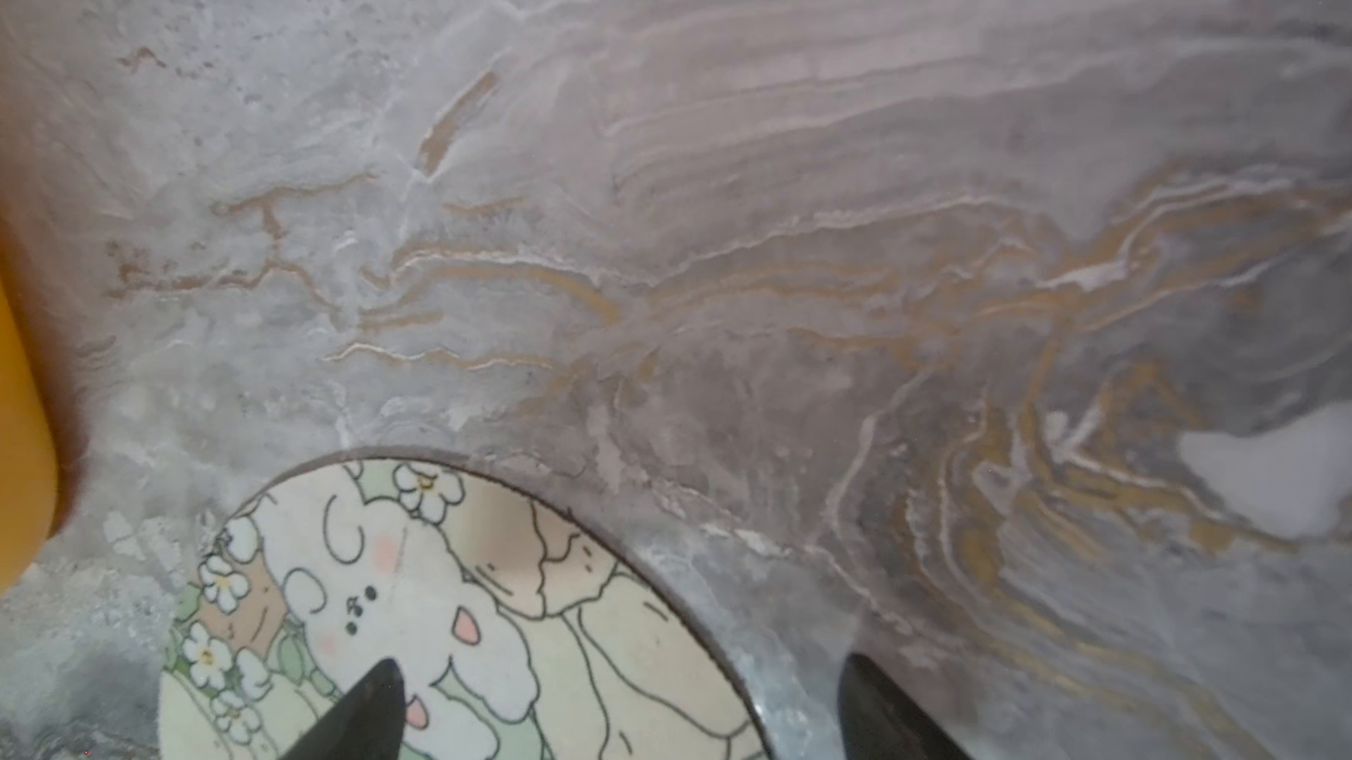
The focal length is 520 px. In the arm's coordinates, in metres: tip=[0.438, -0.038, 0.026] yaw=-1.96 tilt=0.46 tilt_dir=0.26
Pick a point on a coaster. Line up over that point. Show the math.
Coaster: at (586, 745)
Spot straight below the gripper: (653, 645)
Offset right in the image ~ -0.015 m
Offset up in the image ~ -0.024 m
Image right, in the arm's axes = (cos(yaw), sin(yaw)) = (cos(-1.96), sin(-1.96)) = (-0.379, -0.925)
Image up, in the arm's axes = (-sin(yaw), cos(yaw)) = (0.925, -0.379)
Move = offset right * image right + offset up * image up = -0.015 * (-0.379, -0.925) + (-0.024) * (0.925, -0.379) = (-0.017, 0.023) m
New position = tip + move = (0.438, -0.038) + (-0.017, 0.023) = (0.421, -0.015) m
Distance to move = sqrt((-0.017)**2 + 0.023**2) = 0.029 m
Already lined up (within 0.02 m)? 0.029 >= 0.02, so no
